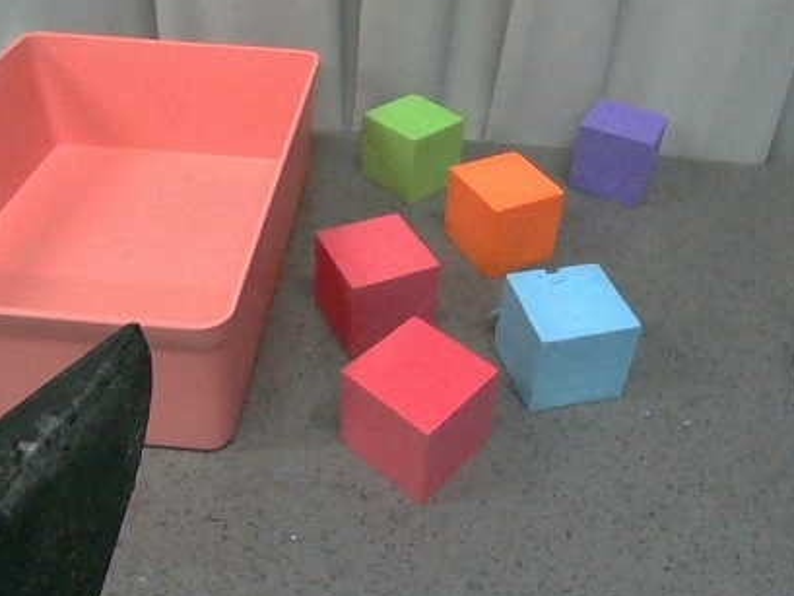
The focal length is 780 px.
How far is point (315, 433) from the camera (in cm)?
43.8
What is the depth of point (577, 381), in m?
0.456
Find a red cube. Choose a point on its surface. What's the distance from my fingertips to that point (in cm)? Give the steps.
Where the fingertips would meet: pixel (475, 354), depth ≈ 10.2 cm
Red cube: pixel (418, 395), depth ≈ 38.8 cm
Forward = object depth − fingertip depth = 38.8 − 10.2 = 28.6 cm
Right of the fingertips ≈ 0.1 cm
Down from the fingertips ≈ 7.3 cm
Distance = √(forward² + right² + down²) = √(28.6² + 0.1² + 7.3²) = 29.5 cm
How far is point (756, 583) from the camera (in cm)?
37.7
